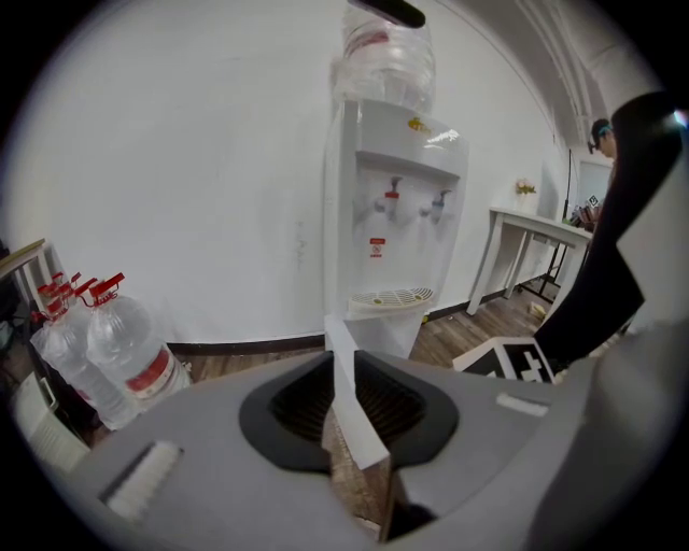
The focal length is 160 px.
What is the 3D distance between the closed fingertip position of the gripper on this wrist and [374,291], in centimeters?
27.8

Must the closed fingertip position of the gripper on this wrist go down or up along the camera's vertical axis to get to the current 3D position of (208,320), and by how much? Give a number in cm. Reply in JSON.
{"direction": "down", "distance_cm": 14.2}

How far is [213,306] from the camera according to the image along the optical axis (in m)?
0.535

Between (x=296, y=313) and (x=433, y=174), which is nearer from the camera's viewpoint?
(x=433, y=174)

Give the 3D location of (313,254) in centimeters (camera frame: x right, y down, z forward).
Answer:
(-11.9, -7.1, 57.2)

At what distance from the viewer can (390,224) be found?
32.8 centimetres

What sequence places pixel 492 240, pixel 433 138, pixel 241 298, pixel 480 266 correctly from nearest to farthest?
pixel 433 138, pixel 241 298, pixel 492 240, pixel 480 266

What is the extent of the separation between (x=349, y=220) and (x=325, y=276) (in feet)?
0.945

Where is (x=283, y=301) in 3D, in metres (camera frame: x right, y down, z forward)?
(-0.252, 0.111, 0.616)

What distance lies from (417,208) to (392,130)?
0.542 ft

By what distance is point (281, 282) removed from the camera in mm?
581

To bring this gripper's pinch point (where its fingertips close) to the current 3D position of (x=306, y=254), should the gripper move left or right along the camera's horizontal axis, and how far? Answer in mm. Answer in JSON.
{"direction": "left", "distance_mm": 152}

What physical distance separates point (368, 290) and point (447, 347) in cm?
72.5

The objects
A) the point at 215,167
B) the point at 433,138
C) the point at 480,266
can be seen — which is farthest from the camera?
the point at 480,266

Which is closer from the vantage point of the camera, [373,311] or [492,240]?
[373,311]

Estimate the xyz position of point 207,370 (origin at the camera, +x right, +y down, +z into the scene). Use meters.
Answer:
(-0.623, 0.433, 0.525)

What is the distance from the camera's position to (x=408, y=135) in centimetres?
22.9

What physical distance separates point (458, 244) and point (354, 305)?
751 mm

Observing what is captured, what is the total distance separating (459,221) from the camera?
0.330 m

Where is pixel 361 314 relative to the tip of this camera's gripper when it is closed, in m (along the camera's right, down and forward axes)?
(0.025, 0.041, 0.258)

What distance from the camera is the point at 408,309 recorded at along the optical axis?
0.365 metres

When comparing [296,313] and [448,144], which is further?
[296,313]

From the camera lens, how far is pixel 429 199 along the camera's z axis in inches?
12.54

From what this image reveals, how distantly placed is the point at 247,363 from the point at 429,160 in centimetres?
94.6

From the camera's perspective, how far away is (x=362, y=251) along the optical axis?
0.338 meters

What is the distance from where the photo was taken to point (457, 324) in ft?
3.005
